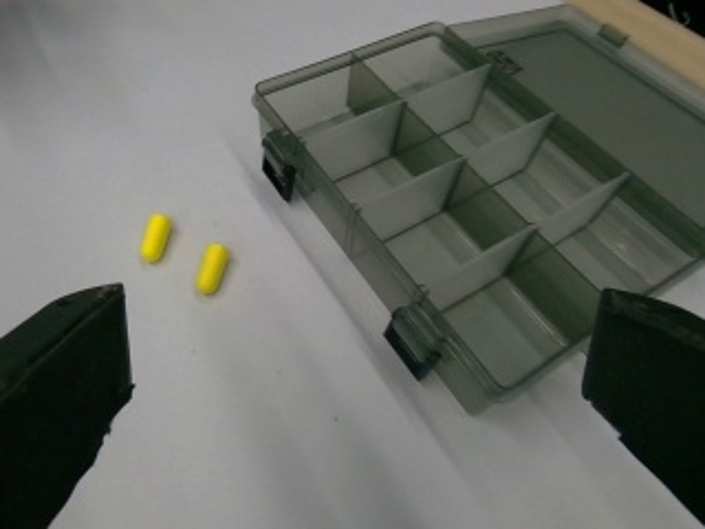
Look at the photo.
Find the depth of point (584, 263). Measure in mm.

That's 260 mm.

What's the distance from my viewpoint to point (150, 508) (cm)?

The camera is 18.1 cm from point (150, 508).

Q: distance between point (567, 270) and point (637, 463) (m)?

About 0.084 m apart.

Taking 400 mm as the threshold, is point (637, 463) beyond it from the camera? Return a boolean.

False

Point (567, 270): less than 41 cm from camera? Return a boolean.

True

